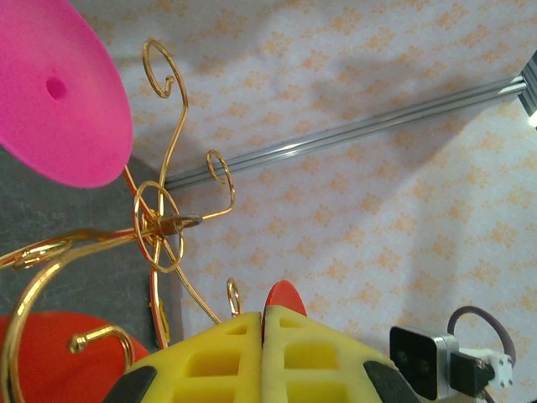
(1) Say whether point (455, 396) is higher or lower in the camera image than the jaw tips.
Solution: lower
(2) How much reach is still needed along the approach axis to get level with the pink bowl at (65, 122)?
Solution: 48 millimeters
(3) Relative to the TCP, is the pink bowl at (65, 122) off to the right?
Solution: no
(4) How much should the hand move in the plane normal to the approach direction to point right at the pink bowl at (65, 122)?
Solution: left: 73 millimeters, then up: 47 millimeters
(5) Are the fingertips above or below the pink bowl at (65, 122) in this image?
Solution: below
